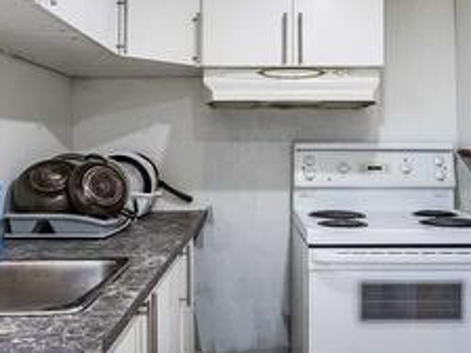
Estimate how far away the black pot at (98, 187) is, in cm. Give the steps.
Edge pixels: (98, 156), (98, 218)
Actual size ≈ 22.4 cm
Size in the image = 218 - 156 = 62 px
Focal length ≈ 590 px
Distance = focal length × actual size / size in the image = 590 × 22.4 / 62 = 213.2 cm
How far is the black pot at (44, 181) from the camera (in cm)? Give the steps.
Edge pixels: (9, 187), (68, 187)
Actual size ≈ 20.8 cm
Size in the image = 68 - 9 = 59 px
Distance = focal length × actual size / size in the image = 590 × 20.8 / 59 = 208.0 cm
